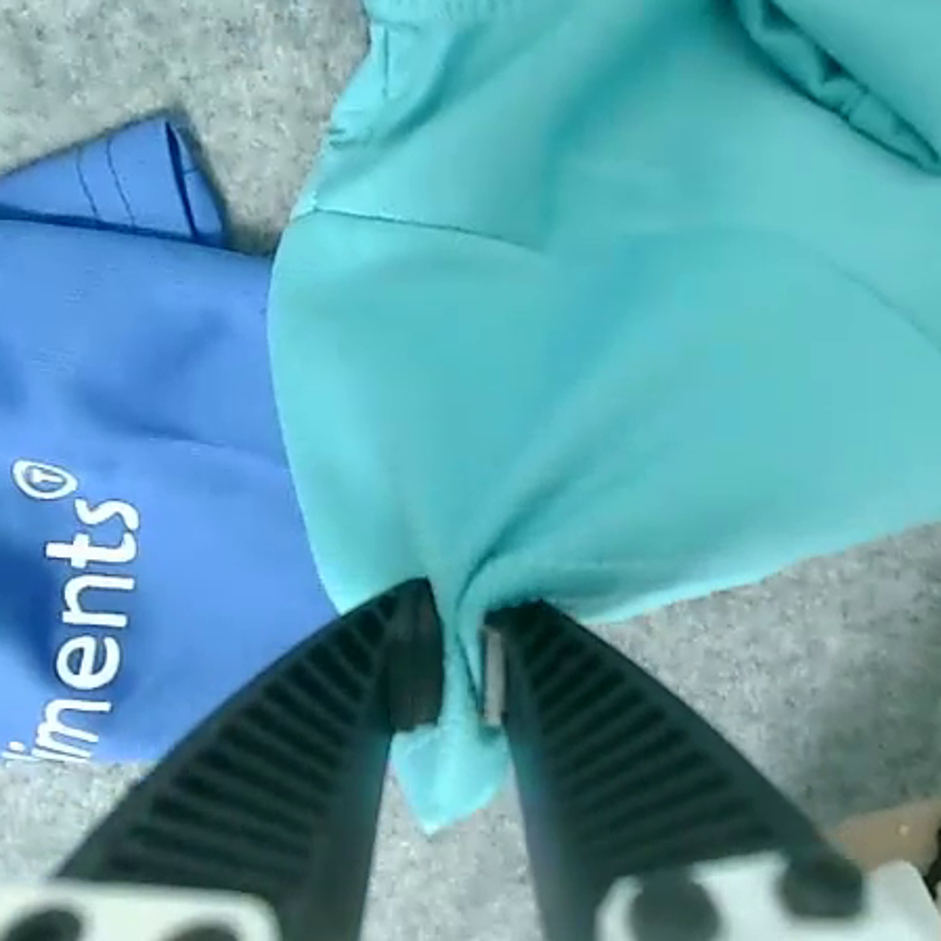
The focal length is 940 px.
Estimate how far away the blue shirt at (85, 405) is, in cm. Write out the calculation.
Physical size ≈ 13.9 cm
Edge pixels: (85, 141), (85, 761)
Size in pixels = 761 - 141 = 620 px
Distance from the camera = focal length * physical size / size in pixels = 940 * 13.9 / 620 = 21.1 cm
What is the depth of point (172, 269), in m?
0.188
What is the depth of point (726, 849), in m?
0.081
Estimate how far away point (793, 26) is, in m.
0.162
